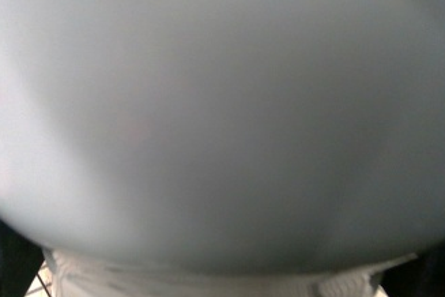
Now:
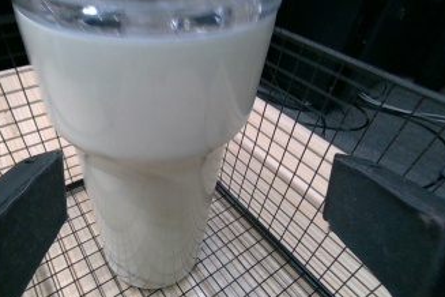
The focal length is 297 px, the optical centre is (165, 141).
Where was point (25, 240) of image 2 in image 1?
on the gripper
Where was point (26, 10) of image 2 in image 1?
moved
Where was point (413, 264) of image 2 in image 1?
on the gripper
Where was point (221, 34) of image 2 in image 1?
moved
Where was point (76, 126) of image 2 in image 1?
moved
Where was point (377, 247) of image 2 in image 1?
on the gripper
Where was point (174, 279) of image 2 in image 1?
out of view
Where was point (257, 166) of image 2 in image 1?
out of view
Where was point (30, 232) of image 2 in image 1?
on the gripper
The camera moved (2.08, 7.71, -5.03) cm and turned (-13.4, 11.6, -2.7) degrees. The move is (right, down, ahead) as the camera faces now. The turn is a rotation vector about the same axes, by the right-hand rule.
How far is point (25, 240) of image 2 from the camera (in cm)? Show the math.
Same point in image 1: it moves with the camera, so can't triangulate
Depth ≈ 7.0 cm
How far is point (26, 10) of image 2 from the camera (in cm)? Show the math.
Same point in image 1: it moved, so can't triangulate
Depth ≈ 9.0 cm
